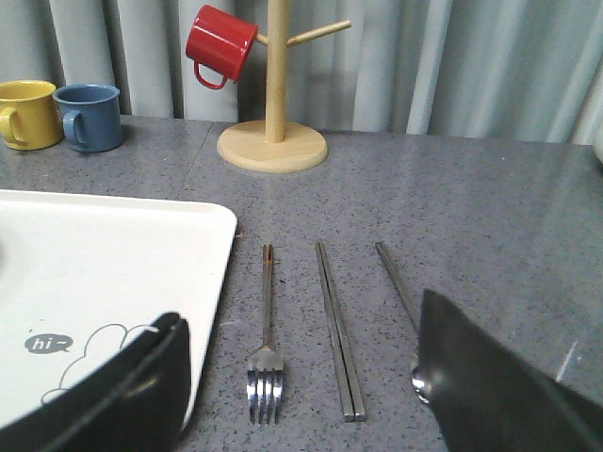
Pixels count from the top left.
[request] Between the surface at (250, 154) and the surface at (219, 347), which is nearer the lens?
(a) the surface at (219, 347)
(b) the surface at (250, 154)
[reply] a
[request] How far is the surface at (460, 110) away from the surface at (502, 100)? No need to be exact.
[reply] 6 centimeters
[request] please estimate depth for the surface at (73, 98)
(a) 59 centimeters
(b) 6 centimeters
(c) 13 centimeters
(d) 27 centimeters
[reply] a
[request] How far from the camera would you say the surface at (502, 100) is?
(a) 69 centimeters
(b) 24 centimeters
(c) 49 centimeters
(d) 34 centimeters
[reply] a
[request] does the surface at (357, 39) exceed 100 centimeters in distance from the camera
(a) Yes
(b) No
[reply] b
[request] Quick check: how far is the surface at (73, 98) from the surface at (157, 143)?
(a) 21 centimeters
(b) 11 centimeters
(c) 38 centimeters
(d) 68 centimeters
[reply] b
